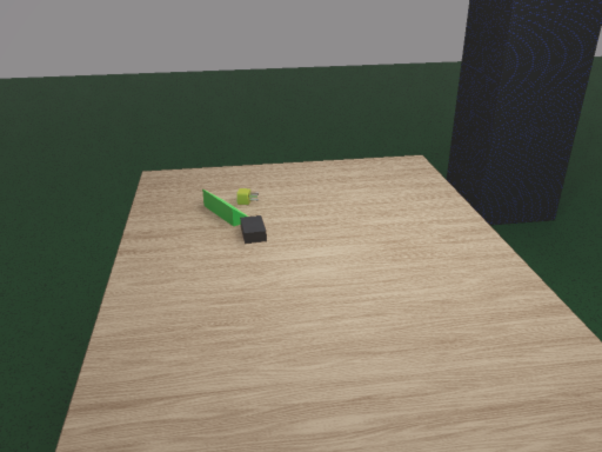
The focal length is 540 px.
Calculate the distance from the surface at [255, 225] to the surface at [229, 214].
74 millimetres

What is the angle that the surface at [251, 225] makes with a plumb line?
90°

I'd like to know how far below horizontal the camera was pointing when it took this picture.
28°

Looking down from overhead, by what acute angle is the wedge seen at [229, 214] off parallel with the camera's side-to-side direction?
52°

